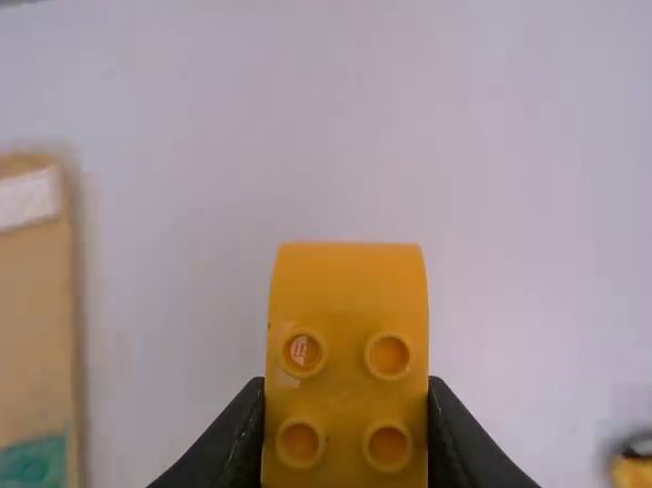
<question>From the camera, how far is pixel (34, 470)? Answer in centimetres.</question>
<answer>24.9 centimetres</answer>
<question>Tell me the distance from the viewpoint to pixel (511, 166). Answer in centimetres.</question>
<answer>26.9 centimetres</answer>
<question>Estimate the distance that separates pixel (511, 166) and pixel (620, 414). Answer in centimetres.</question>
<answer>15.7 centimetres</answer>
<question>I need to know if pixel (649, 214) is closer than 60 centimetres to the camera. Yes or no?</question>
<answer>yes</answer>
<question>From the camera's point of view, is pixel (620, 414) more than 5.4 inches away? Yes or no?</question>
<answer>yes</answer>
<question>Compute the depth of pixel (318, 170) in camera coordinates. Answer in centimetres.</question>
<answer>28.2 centimetres</answer>
